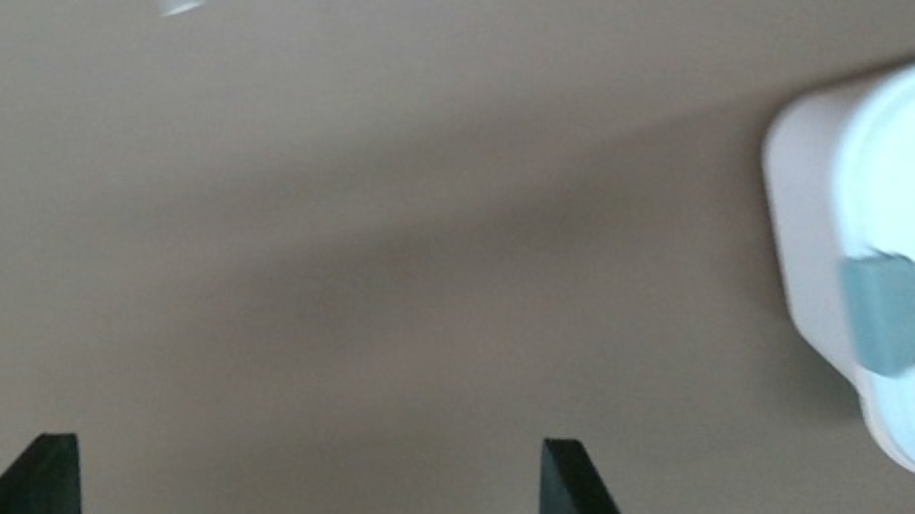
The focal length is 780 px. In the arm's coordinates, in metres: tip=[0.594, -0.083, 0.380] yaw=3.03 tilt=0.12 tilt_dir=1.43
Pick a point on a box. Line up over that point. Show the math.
Box: at (901, 273)
Spot straight below the gripper: (348, 138)
Gap right in the image ≈ 0.282 m
Gap up in the image ≈ -0.049 m
Image right, in the arm's axes = (cos(yaw), sin(yaw)) = (cos(3.03), sin(3.03)) = (-0.994, 0.111)
Image up, in the arm's axes = (-sin(yaw), cos(yaw)) = (-0.111, -0.994)
Move = gap right × image right + gap up × image up = 0.282 × (-0.994, 0.111) + (-0.049) × (-0.111, -0.994) = (-0.275, 0.080) m
Target = tip + move = (0.594, -0.083) + (-0.275, 0.080) = (0.319, -0.003) m
Length of the move = √((-0.275)² + 0.080²) = 0.286 m
Lined up to begin with (within 0.02 m)? 0.286 ≥ 0.02, so no
